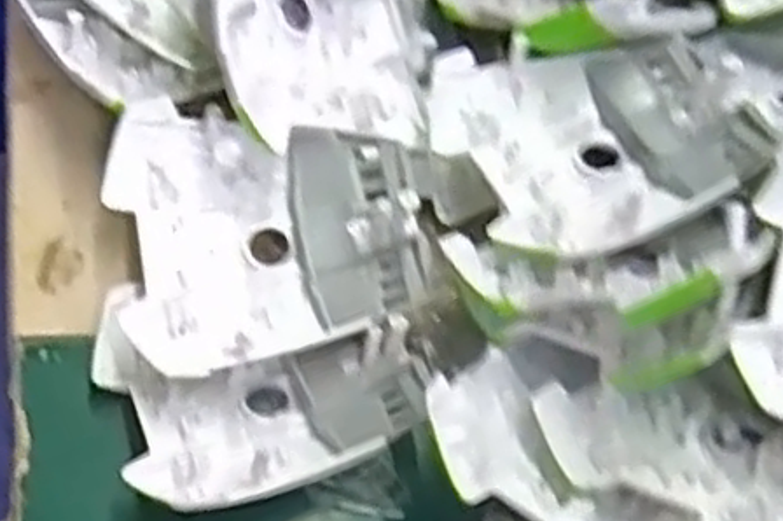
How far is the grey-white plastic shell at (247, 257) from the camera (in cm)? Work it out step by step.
Opposite edges: (123, 311), (385, 311)
Actual span ≈ 9.6 cm
Span in pixels = 385 - 123 = 262 px
Focal length ≈ 1120 px
Depth = focal length · actual span / span in pixels = 1120 · 9.6 / 262 = 41.0 cm
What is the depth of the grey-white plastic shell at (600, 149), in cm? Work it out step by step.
Opposite edges: (440, 154), (772, 136)
Actual span ≈ 12.0 cm
Span in pixels = √((772 - 440)² + (154 - 136)²) = 332 px
Depth = focal length · actual span / span in pixels = 1120 · 12.0 / 332 = 40.5 cm
